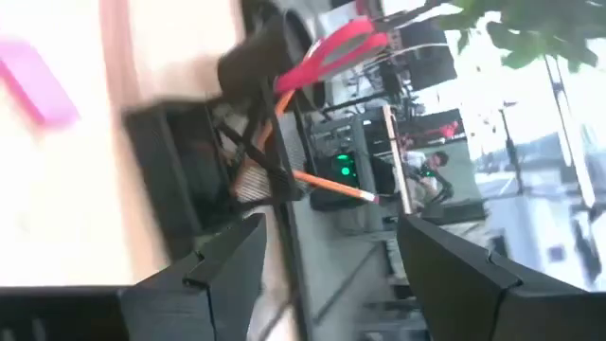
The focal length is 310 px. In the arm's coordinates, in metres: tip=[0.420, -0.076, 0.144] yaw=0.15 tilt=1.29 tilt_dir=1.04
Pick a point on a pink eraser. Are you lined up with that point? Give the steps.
Pink eraser: pixel (34, 86)
Where the gripper would land if lowered straight down: (56, 261)
Error right in the picture ≈ -0.045 m
Error up in the picture ≈ 0.090 m
Picture right, in the arm's axes = (cos(yaw), sin(yaw)) = (cos(0.15), sin(0.15)) = (0.989, 0.149)
Picture up, in the arm's axes = (-sin(yaw), cos(yaw)) = (-0.149, 0.989)
Move = error right × picture right + error up × picture up = -0.045 × (0.989, 0.149) + 0.090 × (-0.149, 0.989) = (-0.058, 0.082) m
New position = tip + move = (0.420, -0.076) + (-0.058, 0.082) = (0.362, 0.006) m
Length of the move = √((-0.058)² + 0.082²) = 0.100 m
Lined up (within 0.02 m)? 0.100 ≥ 0.02, so no
